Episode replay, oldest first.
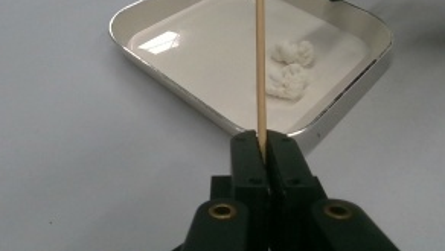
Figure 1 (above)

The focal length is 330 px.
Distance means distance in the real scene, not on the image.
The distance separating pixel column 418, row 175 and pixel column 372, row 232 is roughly 0.134 meters.
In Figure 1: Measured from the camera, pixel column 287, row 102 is 0.201 meters away.
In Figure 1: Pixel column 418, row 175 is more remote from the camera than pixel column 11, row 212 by 0.023 meters.
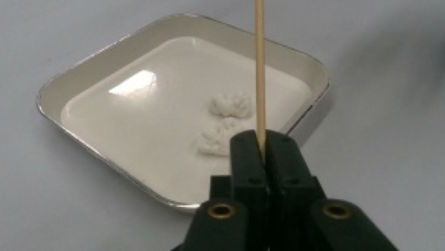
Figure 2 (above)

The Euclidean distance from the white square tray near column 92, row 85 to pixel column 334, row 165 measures 0.174 meters.
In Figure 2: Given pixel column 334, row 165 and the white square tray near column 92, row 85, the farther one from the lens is the white square tray near column 92, row 85.
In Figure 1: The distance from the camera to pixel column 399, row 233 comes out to 0.151 meters.
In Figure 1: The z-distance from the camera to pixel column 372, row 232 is 0.062 meters.
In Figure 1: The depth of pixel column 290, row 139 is 0.097 meters.
